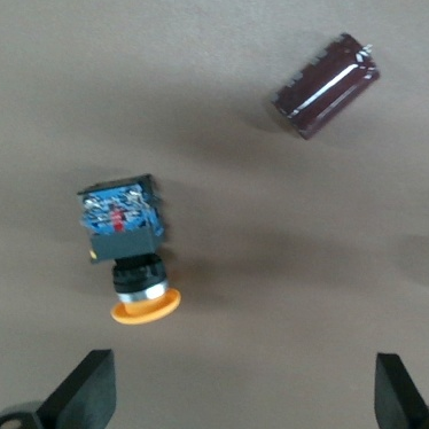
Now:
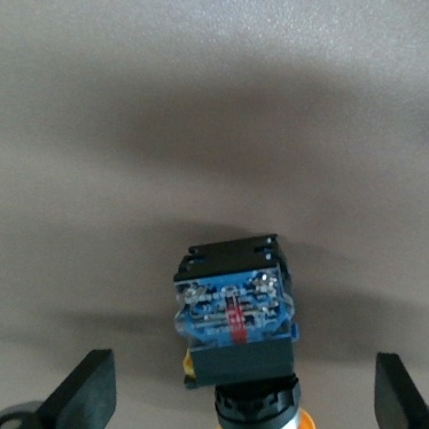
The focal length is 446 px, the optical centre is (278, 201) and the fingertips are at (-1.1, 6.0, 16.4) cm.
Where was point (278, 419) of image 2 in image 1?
[147, 281]
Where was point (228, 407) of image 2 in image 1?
[117, 276]
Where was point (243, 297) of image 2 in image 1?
[118, 203]
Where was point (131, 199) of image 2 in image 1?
[57, 152]
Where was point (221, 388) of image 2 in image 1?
[114, 266]
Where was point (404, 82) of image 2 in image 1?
[215, 77]
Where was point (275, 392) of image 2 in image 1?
[145, 265]
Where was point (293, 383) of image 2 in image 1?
[156, 261]
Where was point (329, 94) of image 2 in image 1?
[172, 86]
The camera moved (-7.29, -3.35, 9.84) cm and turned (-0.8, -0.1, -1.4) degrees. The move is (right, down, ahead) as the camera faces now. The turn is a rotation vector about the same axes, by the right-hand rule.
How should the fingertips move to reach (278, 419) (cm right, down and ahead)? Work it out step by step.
Same point in image 1: (147, 281)
Lens distortion: small
Corrected for the turn = (147, 281) rotated by (0.8, 0.1, 1.4) degrees = (146, 271)
Shift in y = 271 - 419 = -148 px
Pixels from centre = 271 - 201 = 70 px
Depth = (focal length * move down - pixels from centre * move ahead) / shift = (446 * (-3.35) - 70 * 9.84) / (-148) = (-1494.1 - 688.8) / (-148) = -2182.9 / (-148) = 14.7 cm
Right of the camera = (x - centre x) * depth / focal length = (278 - 278) * 14.7 / 446 = 0.0 cm
Down from the camera = (y - centre y) * depth / focal length = (419 - 201) * 14.7 / 446 = 7.2 cm
Offset = (right, down, depth) - fingertips = (0.0, 7.2, 14.7) - (-1.1, 6.0, 16.4) = (1.1, 1.2, -1.7) cm
Between the fingers? maybe
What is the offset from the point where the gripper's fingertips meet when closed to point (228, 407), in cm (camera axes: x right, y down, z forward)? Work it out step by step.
Same point in image 1: (117, 276)
Lens distortion: small
Corrected for the turn = (117, 276) rotated by (0.8, 0.1, 1.4) degrees = (117, 266)
Shift in y = 266 - 407 = -141 px
Pixels from centre = 266 - 201 = 65 px
Depth = (focal length * move down - pixels from centre * move ahead) / shift = (446 * (-3.35) - 65 * 9.84) / (-141) = (-1494.1 - 639.6) / (-141) = -2133.7 / (-141) = 15.1 cm
Right of the camera = (x - centre x) * depth / focal length = (228 - 278) * 15.1 / 446 = -1.7 cm
Down from the camera = (y - centre y) * depth / focal length = (407 - 201) * 15.1 / 446 = 7.0 cm
Offset = (right, down, depth) - fingertips = (-1.7, 7.0, 15.1) - (-1.1, 6.0, 16.4) = (-0.6, 1.0, -1.3) cm
Between the fingers? yes
